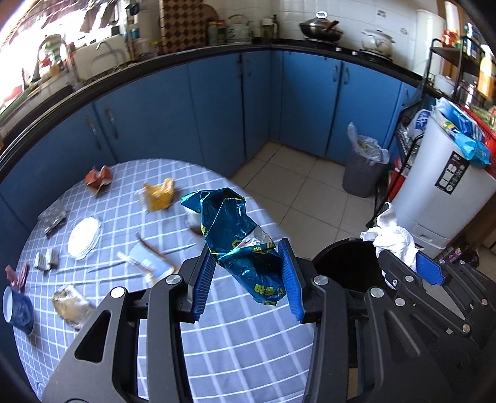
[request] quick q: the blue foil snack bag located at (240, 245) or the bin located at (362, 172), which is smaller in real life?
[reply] blue foil snack bag
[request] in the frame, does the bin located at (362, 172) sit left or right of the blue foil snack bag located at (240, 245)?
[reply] right
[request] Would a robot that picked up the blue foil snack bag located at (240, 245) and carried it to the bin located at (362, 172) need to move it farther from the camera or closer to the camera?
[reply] farther
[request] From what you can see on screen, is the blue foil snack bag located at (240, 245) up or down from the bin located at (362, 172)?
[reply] down
